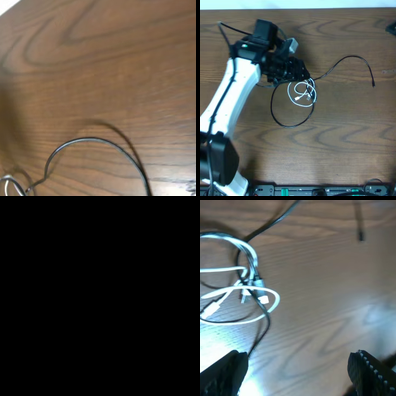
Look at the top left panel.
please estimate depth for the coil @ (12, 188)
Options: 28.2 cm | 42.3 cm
42.3 cm
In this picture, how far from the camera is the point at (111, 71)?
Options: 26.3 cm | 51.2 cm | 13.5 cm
26.3 cm
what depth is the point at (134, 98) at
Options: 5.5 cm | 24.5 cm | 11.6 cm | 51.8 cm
24.5 cm
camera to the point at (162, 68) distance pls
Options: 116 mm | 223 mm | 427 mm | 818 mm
223 mm
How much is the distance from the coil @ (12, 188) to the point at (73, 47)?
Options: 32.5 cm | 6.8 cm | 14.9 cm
32.5 cm
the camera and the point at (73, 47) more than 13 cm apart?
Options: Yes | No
Yes
